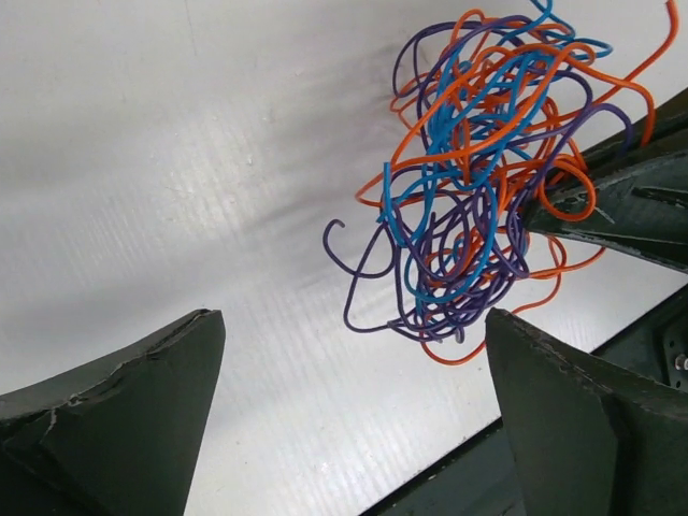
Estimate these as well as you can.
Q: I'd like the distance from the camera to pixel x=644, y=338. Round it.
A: 37 centimetres, roughly.
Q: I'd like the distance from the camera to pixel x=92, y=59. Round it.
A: 20 centimetres, roughly.
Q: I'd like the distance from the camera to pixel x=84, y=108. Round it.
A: 20 centimetres, roughly.
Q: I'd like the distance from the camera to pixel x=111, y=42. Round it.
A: 20 centimetres, roughly.
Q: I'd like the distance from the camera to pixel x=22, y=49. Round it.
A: 19 centimetres, roughly.
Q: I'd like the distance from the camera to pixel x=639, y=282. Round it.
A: 36 centimetres, roughly.
